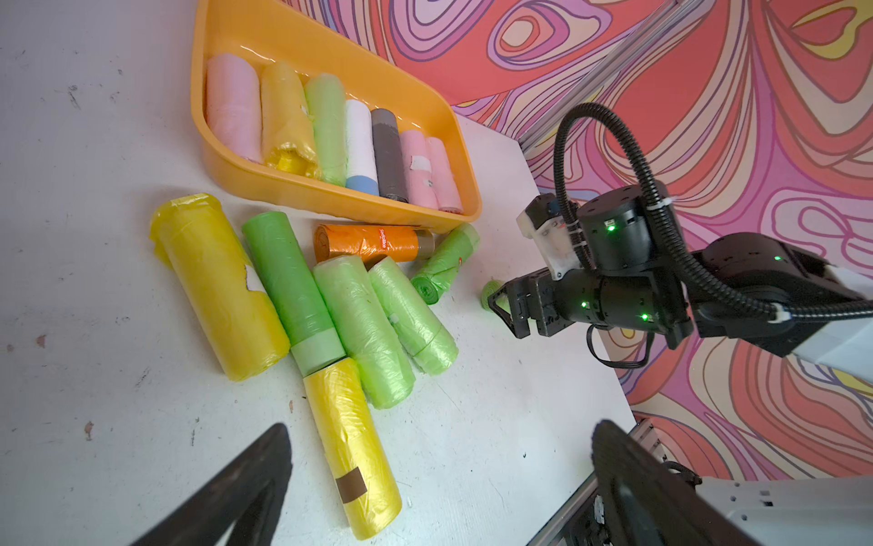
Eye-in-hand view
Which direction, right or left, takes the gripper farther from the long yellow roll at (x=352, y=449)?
right
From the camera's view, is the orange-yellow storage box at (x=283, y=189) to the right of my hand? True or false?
false
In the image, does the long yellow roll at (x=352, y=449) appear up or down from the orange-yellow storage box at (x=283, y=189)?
down
